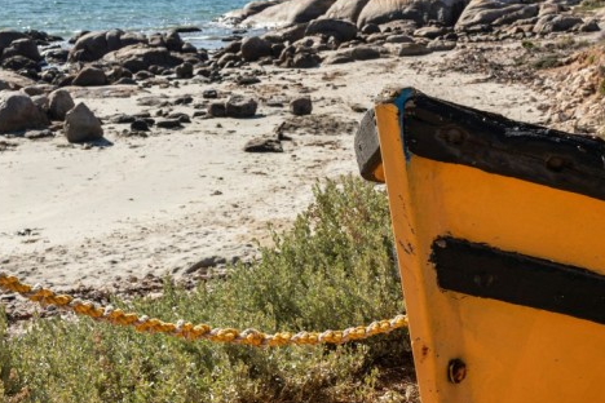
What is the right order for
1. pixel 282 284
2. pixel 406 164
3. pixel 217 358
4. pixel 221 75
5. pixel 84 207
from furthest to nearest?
1. pixel 221 75
2. pixel 84 207
3. pixel 282 284
4. pixel 217 358
5. pixel 406 164

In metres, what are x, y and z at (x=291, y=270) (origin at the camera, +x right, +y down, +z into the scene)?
(-0.07, 0.46, 6.69)

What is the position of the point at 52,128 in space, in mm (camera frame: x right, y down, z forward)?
(-4492, -1312, 18040)

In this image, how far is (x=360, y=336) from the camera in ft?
15.4

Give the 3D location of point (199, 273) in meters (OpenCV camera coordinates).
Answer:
(-0.98, 0.69, 9.66)

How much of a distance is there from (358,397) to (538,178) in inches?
108

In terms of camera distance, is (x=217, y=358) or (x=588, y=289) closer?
(x=588, y=289)

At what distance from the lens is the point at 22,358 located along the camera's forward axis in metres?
5.06

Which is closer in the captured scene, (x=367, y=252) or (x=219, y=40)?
(x=367, y=252)

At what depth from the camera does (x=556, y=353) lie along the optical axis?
10.5 feet

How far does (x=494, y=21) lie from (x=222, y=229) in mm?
24029

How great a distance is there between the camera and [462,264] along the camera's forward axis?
3.05 meters

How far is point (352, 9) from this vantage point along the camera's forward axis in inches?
1480

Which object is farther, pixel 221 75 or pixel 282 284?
pixel 221 75

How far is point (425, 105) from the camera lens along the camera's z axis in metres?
2.90

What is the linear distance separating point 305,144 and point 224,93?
6195 millimetres

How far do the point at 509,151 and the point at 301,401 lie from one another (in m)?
2.78

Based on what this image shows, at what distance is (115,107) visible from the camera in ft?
68.6

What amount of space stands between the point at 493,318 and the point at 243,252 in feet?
23.8

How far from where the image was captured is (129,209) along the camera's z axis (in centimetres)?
1265

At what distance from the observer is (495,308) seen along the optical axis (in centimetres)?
311

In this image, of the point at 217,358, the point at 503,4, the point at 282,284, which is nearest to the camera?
the point at 217,358

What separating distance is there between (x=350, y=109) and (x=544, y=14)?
49.0ft
